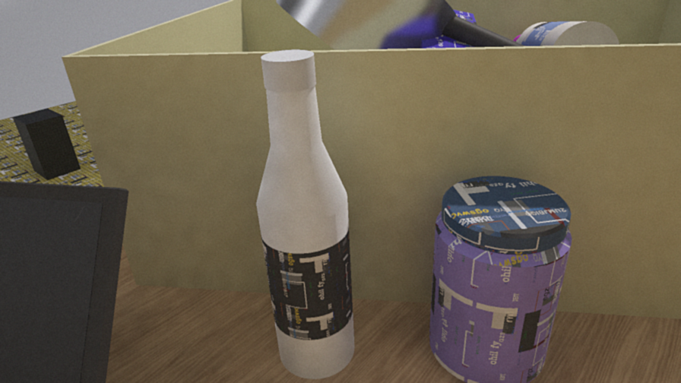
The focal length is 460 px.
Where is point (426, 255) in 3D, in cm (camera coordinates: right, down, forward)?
(7.2, 5.4, 38.8)

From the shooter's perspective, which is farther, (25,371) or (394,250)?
(394,250)

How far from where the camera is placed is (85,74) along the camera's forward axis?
13.96 inches

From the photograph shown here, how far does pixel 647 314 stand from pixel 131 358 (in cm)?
42.4

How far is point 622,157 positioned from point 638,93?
0.150 feet

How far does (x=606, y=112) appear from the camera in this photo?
0.312 meters

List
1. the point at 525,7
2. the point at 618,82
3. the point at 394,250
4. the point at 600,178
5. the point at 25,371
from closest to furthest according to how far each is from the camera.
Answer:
the point at 25,371, the point at 618,82, the point at 600,178, the point at 394,250, the point at 525,7

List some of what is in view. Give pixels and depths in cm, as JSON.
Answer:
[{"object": "bottle", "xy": [304, 226], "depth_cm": 28.2}, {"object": "jar", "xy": [497, 277], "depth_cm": 28.0}]

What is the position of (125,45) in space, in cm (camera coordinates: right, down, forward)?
(-19.5, -13.2, 41.9)

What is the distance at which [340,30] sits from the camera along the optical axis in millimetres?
429

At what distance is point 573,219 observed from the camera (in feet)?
1.158

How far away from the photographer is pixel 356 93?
1.085 feet

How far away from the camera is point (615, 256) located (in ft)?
1.190

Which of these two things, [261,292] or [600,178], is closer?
[600,178]

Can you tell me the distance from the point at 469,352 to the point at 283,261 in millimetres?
141

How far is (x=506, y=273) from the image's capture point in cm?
27.7

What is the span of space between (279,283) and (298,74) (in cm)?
13.9

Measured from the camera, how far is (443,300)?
31.9 centimetres
